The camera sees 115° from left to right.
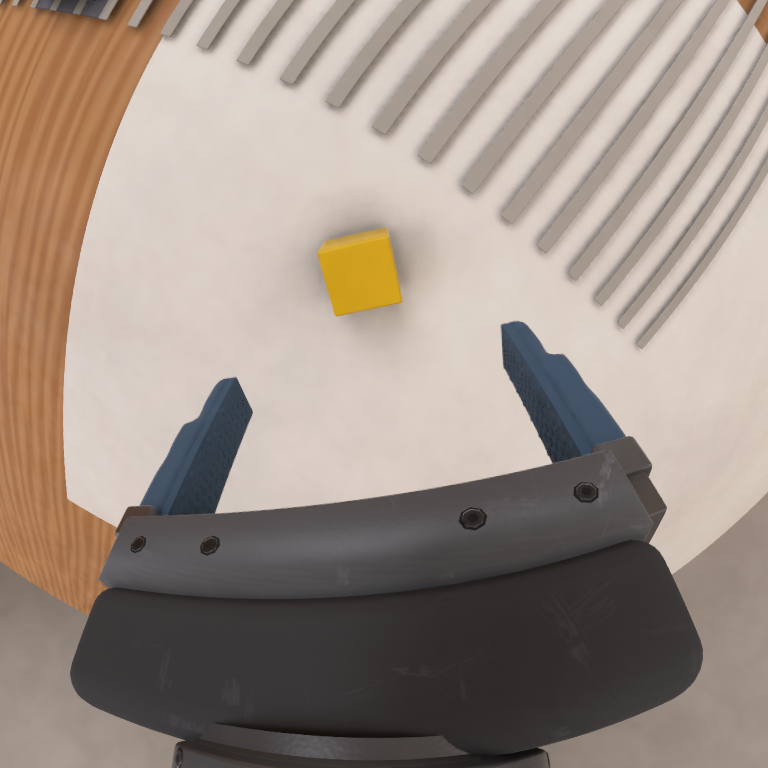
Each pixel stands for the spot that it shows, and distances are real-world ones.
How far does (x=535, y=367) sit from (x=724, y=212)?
364 millimetres

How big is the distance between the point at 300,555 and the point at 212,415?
88 millimetres

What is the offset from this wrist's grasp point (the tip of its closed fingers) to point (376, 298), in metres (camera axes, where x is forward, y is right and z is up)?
(0.109, 0.001, 0.054)

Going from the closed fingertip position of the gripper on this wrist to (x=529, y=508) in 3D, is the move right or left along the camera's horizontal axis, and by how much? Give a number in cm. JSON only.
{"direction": "right", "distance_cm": 3.1}

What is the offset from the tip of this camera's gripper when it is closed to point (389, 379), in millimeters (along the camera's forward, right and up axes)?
(192, 12, -1)

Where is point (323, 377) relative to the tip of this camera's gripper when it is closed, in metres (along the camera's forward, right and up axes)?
(0.190, -0.048, 0.000)

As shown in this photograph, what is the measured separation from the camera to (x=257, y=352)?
12.93 inches

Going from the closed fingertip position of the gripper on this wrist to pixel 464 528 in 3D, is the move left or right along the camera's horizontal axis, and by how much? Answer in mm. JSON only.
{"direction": "right", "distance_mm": 20}

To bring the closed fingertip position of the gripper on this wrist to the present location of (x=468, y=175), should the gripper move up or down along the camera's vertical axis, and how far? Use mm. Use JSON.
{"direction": "up", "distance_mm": 148}

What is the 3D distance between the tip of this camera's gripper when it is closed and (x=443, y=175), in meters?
0.185

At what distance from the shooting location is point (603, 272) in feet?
0.952

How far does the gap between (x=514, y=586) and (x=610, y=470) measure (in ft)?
0.096

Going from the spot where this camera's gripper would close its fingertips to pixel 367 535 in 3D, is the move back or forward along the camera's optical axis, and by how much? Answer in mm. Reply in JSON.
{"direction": "back", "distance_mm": 92}

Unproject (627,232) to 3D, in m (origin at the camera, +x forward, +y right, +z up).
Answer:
(0.269, 0.214, 0.133)

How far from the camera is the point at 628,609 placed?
39 millimetres

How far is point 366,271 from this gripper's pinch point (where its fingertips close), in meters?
0.121

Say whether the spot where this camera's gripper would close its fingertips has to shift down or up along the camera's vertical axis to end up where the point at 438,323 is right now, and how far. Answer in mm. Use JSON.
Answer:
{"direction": "up", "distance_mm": 46}

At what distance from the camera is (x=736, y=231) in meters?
0.255

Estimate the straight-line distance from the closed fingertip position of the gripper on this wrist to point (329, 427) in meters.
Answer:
0.231

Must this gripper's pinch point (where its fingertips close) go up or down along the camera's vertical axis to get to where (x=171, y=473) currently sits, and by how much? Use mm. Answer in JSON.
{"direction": "down", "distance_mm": 34}
